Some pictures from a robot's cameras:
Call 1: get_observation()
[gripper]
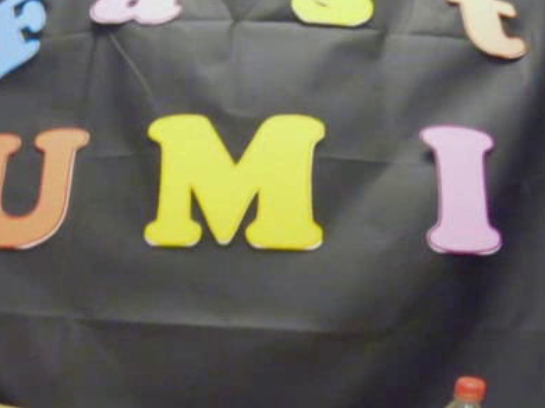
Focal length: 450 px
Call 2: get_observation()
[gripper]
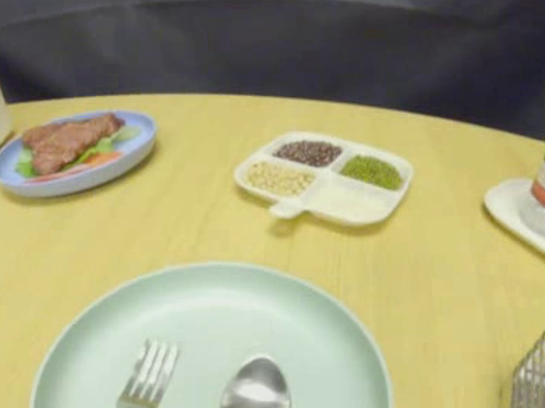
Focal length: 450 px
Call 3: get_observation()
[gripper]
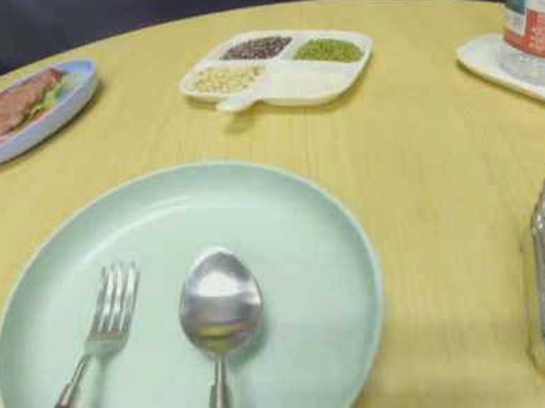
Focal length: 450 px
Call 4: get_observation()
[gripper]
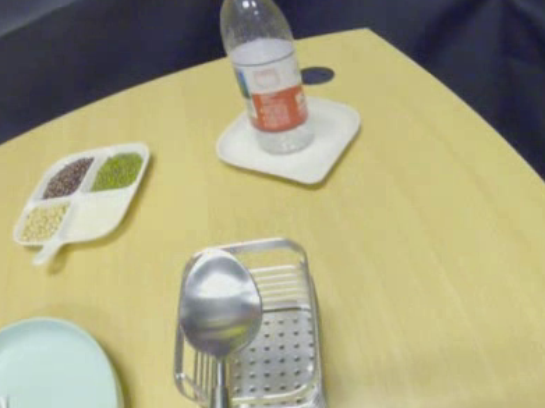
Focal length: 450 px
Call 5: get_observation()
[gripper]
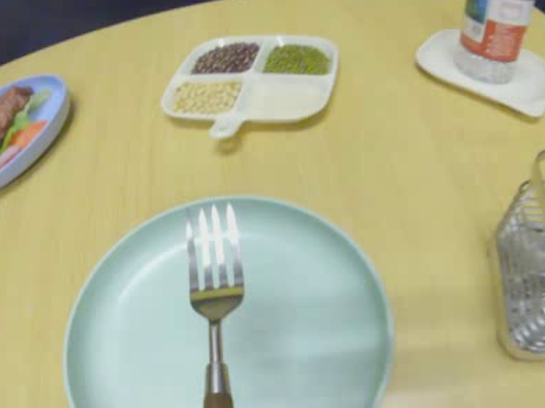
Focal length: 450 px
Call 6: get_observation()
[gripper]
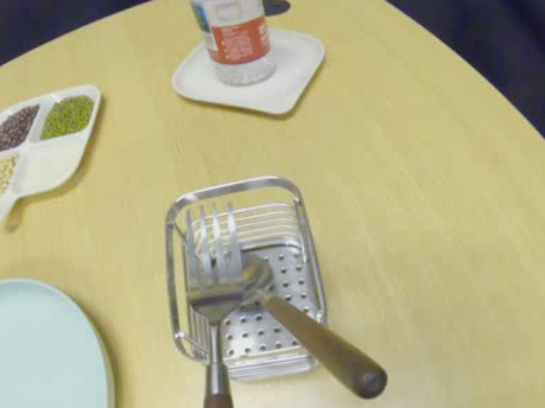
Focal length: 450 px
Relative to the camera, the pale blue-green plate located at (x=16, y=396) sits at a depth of 26.8 cm.
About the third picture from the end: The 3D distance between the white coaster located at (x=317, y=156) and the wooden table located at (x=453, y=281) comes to 20.2 cm.
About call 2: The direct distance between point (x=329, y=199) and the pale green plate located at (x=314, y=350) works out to 19.0 cm.
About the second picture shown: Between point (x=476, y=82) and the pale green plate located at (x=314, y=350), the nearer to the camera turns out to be the pale green plate located at (x=314, y=350).
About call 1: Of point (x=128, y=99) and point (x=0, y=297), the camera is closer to point (x=0, y=297).
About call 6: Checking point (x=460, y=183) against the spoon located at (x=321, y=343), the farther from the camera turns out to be point (x=460, y=183).
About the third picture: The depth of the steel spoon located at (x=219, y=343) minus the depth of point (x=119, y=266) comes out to -6.4 cm.
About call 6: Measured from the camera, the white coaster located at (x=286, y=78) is 43.6 cm away.
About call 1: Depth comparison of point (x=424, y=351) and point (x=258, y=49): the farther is point (x=258, y=49).
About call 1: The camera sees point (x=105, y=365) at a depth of 79.9 cm.
